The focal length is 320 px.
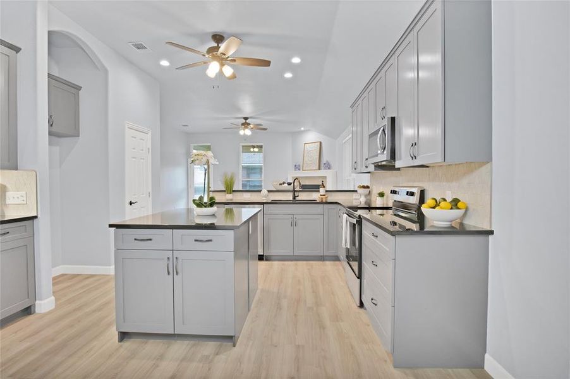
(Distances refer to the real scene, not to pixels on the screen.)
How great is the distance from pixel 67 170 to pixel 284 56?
3.19 metres

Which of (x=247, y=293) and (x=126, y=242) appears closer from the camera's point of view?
(x=126, y=242)

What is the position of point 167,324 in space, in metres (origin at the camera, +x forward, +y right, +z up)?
(2.32, -0.86, -0.99)

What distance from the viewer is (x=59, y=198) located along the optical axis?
414 centimetres

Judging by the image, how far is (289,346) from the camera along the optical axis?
7.48 feet

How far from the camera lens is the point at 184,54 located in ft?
13.5

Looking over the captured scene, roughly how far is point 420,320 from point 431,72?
1579 millimetres

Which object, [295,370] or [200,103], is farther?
[200,103]

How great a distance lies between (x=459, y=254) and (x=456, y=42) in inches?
50.9

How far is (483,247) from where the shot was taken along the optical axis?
1.98 m

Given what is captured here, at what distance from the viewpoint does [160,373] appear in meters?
1.96

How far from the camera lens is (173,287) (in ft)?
7.54

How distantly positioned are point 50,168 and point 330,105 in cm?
456

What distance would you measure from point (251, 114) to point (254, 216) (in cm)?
494

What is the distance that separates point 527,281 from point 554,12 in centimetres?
133

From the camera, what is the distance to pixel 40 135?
2898 mm

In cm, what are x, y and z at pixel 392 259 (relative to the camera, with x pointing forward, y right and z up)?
(203, 69, -45)

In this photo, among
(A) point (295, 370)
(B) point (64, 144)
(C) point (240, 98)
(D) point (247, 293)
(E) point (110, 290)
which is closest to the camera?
(A) point (295, 370)

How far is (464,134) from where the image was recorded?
6.34 ft

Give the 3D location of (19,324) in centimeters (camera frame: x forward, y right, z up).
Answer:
(264, -221, -112)

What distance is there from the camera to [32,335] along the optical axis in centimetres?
245

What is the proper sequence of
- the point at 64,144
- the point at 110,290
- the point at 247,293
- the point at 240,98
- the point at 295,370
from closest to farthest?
the point at 295,370
the point at 247,293
the point at 110,290
the point at 64,144
the point at 240,98

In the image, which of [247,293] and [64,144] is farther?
[64,144]
